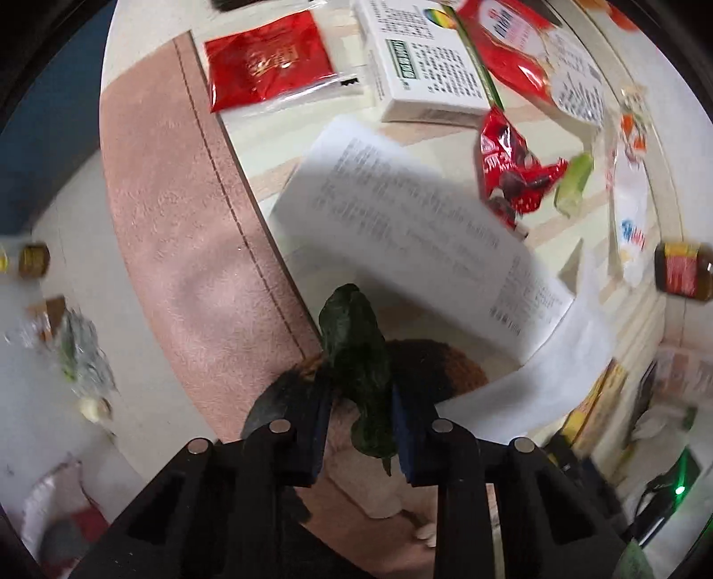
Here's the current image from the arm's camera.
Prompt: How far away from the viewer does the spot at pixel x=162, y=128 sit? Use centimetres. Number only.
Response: 10

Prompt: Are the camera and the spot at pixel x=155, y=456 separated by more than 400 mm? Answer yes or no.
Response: yes

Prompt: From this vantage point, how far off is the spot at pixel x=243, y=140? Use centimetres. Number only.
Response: 11

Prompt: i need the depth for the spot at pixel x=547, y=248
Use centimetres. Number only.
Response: 15

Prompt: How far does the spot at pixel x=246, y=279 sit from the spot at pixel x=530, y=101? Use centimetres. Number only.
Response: 24

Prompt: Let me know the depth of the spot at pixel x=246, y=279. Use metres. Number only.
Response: 0.12

